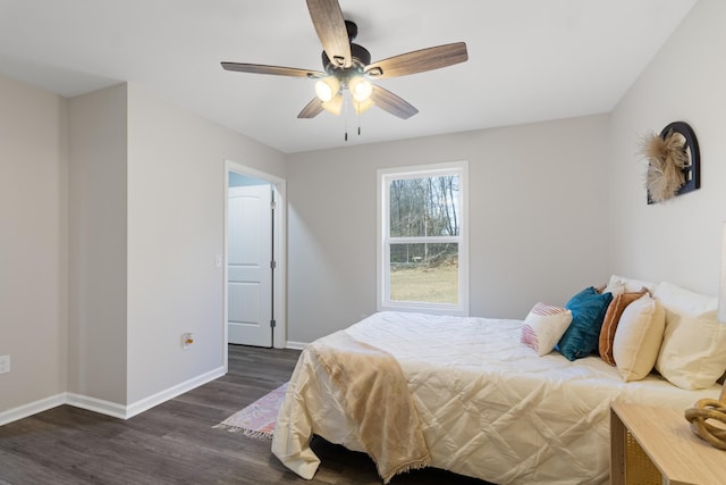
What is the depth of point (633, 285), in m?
2.254
